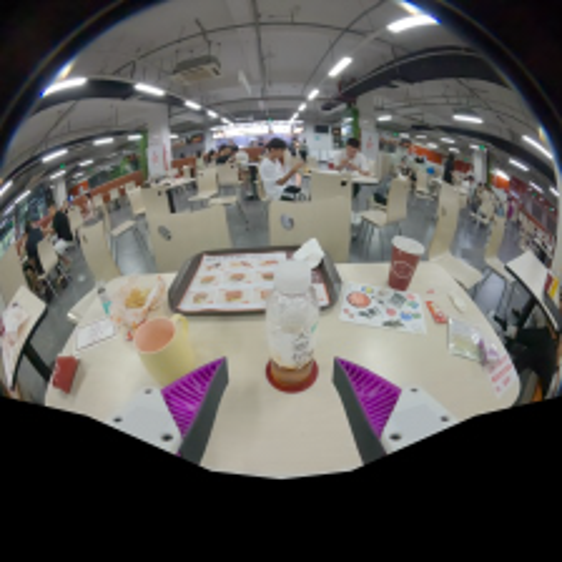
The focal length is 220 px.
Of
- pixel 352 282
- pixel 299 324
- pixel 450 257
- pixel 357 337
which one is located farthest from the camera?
pixel 450 257

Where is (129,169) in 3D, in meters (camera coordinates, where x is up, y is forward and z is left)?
(3.845, 5.428, 5.276)

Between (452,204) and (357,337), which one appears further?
(452,204)

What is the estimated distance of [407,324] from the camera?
42.1cm

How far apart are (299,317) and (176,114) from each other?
8400 mm

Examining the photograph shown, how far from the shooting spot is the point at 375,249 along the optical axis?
98.00 inches

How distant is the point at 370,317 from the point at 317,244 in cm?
28.9

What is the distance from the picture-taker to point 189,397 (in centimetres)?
9.5

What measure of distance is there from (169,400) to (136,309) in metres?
0.463

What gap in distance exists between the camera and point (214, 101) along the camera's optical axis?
4.981 metres

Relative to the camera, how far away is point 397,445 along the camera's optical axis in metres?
0.053

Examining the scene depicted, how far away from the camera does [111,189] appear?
493.7cm

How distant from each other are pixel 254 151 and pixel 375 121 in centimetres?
391.0

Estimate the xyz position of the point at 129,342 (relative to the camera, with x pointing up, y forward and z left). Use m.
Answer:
(-0.143, 0.397, 0.349)

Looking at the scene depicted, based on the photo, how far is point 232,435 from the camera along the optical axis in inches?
10.09

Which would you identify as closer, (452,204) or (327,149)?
(452,204)

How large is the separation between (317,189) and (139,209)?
2881 millimetres

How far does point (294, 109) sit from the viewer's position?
6036mm

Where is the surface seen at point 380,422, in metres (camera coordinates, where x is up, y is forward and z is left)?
(-0.062, 0.073, -0.043)

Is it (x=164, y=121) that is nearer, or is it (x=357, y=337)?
(x=357, y=337)

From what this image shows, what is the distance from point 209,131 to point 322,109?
161.77 inches

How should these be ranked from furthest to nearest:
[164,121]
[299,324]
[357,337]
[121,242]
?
1. [164,121]
2. [121,242]
3. [357,337]
4. [299,324]

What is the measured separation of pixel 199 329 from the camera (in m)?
0.440
